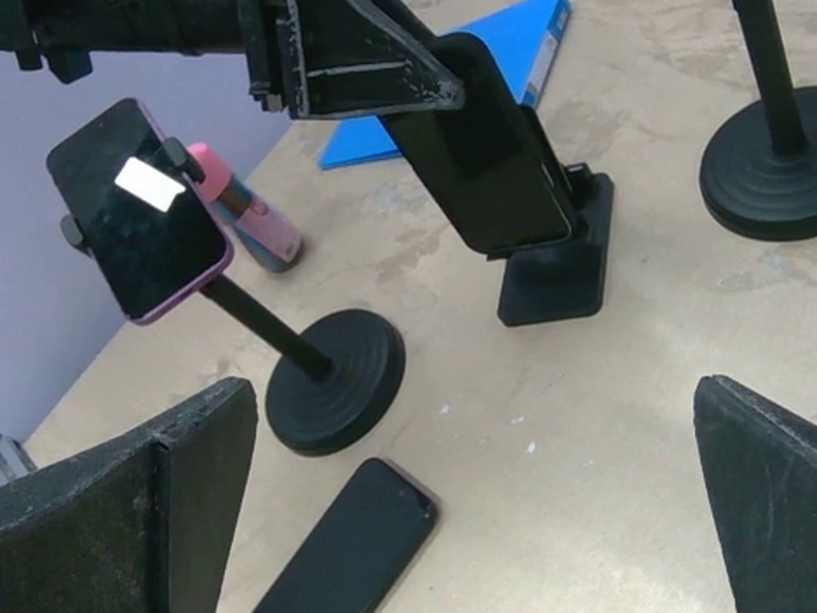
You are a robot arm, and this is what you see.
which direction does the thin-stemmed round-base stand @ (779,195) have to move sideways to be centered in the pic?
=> Left.
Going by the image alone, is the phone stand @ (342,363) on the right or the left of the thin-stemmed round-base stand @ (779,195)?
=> Left.
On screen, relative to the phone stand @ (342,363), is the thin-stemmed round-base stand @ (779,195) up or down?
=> Up.
